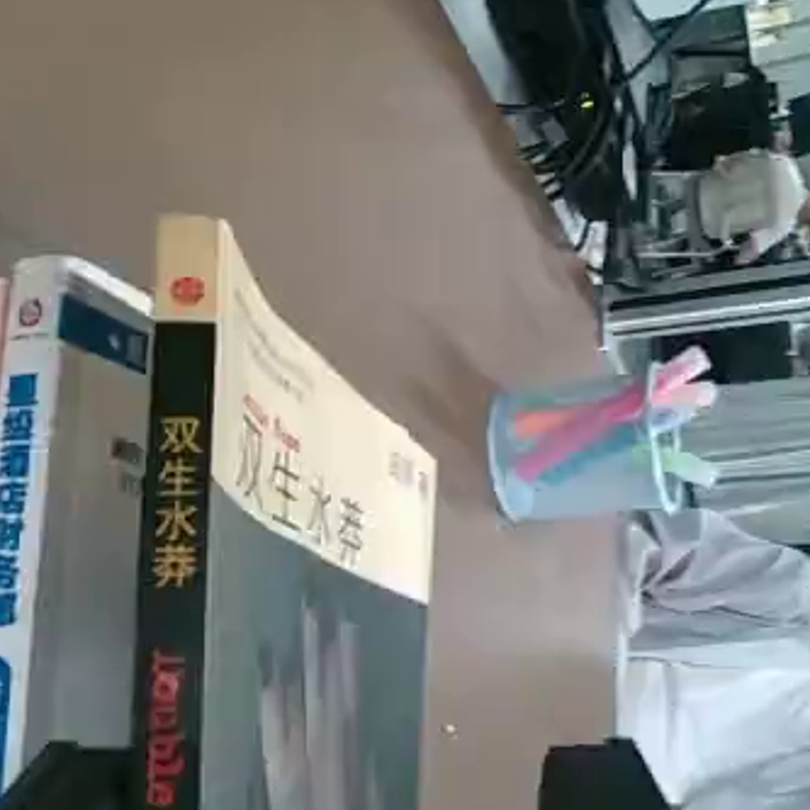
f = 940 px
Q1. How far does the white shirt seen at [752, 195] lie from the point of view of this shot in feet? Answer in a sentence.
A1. Judging by eye, the white shirt seen at [752, 195] is 15.7 ft from the camera.

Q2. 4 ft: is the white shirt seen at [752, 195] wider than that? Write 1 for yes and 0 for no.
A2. 0

